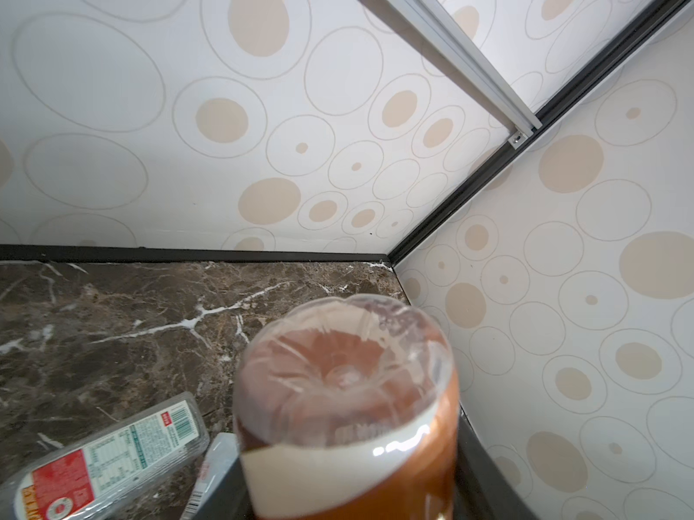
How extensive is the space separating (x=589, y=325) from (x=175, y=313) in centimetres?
70.5

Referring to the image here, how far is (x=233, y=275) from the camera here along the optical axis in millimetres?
495

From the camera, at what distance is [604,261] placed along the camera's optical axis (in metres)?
0.513

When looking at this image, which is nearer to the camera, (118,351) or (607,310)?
(118,351)

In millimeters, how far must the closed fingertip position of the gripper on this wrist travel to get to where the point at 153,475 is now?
279

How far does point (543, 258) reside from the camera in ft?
1.919

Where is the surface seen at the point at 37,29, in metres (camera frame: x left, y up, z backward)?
(0.242, 0.170, -0.241)

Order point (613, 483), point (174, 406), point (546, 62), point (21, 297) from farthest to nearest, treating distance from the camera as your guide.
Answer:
1. point (613, 483)
2. point (546, 62)
3. point (21, 297)
4. point (174, 406)

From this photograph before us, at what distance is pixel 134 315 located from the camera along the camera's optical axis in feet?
1.251

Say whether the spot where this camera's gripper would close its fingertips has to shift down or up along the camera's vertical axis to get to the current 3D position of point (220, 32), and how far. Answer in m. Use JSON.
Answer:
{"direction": "up", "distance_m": 0.254}

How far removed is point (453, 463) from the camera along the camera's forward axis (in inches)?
2.81

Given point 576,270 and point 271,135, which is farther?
point 576,270

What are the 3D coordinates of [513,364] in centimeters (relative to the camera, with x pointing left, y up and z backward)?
(-36.8, -21.7, -62.6)

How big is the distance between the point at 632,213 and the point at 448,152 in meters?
0.334

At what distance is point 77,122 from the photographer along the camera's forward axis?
303mm

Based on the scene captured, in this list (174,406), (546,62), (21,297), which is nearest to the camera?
(174,406)

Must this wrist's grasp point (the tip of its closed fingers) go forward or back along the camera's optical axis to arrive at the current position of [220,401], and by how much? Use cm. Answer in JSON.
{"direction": "forward", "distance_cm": 28.6}

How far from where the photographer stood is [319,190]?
0.524 metres

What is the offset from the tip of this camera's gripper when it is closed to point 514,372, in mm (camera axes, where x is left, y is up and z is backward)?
(-366, -183, -531)

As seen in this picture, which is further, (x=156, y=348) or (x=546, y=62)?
(x=546, y=62)

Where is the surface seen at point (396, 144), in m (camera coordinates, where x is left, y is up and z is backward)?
(-0.087, 0.188, -0.501)

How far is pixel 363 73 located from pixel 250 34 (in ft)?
0.463

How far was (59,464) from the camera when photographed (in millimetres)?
241

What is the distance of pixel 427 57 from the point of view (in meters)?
0.385

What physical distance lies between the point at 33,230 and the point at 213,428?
1.027 feet

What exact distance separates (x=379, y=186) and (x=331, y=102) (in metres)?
0.218

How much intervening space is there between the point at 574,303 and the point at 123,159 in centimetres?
75.4
